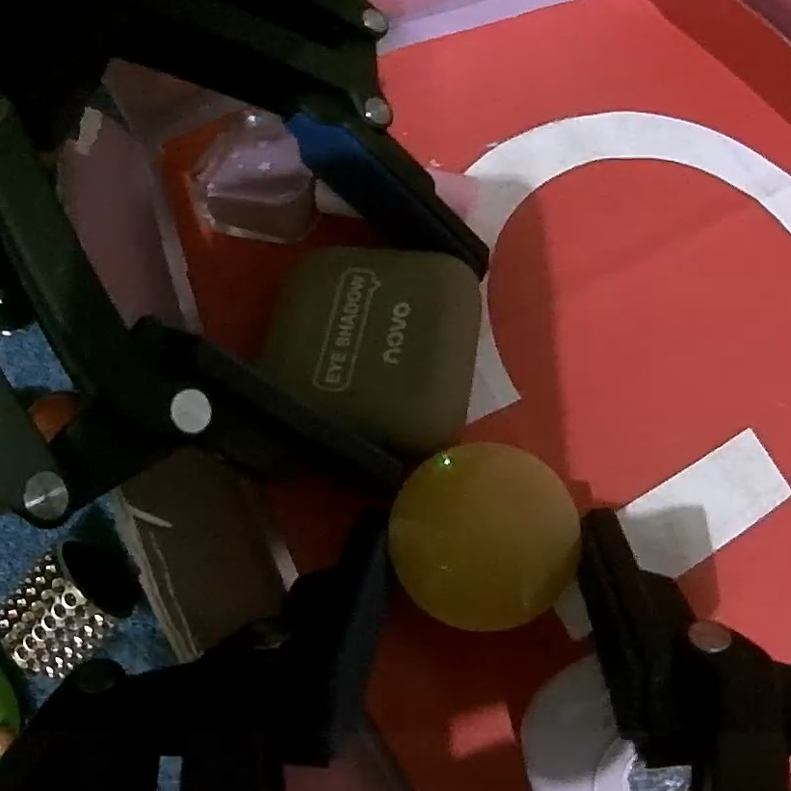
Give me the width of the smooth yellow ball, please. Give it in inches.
1.5 inches
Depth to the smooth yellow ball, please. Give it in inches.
4.3 inches
